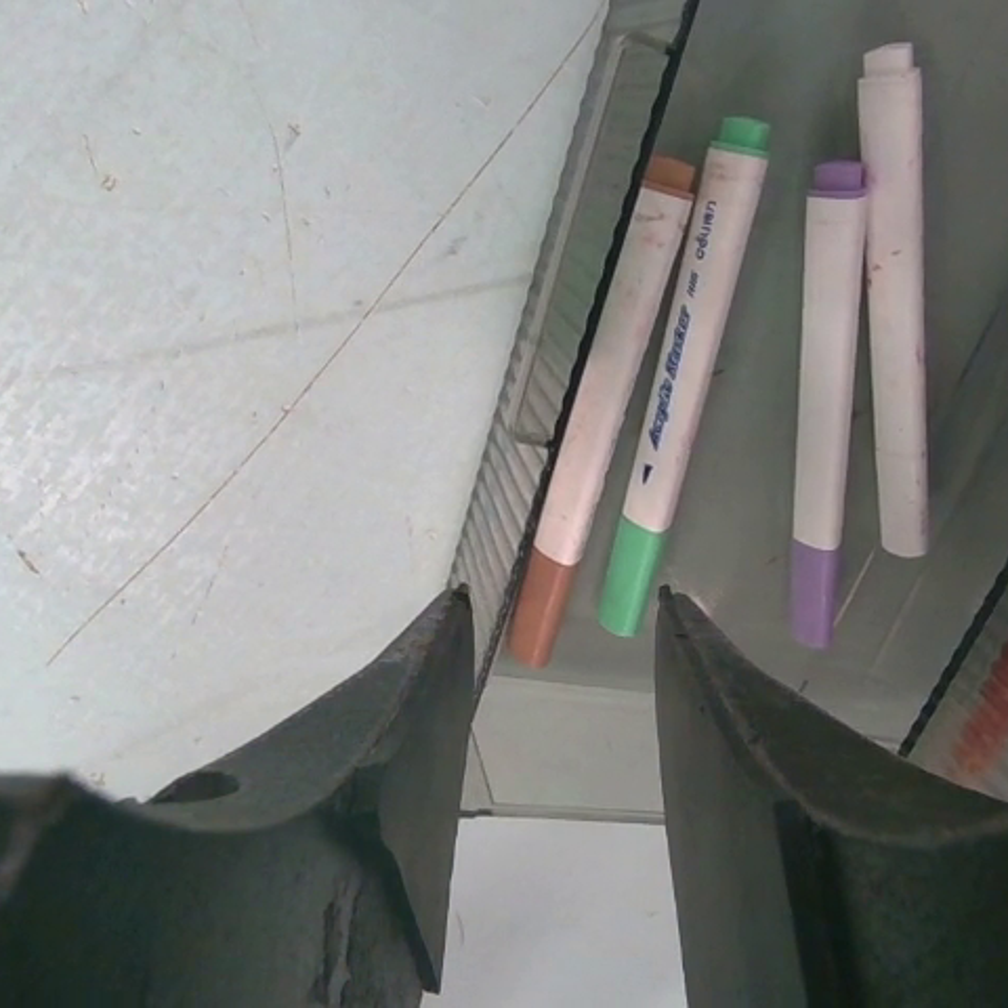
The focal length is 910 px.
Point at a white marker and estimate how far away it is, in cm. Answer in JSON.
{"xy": [841, 179], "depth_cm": 19.5}
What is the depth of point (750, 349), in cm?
22.3
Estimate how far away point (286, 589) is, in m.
0.220
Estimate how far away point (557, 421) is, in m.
0.163
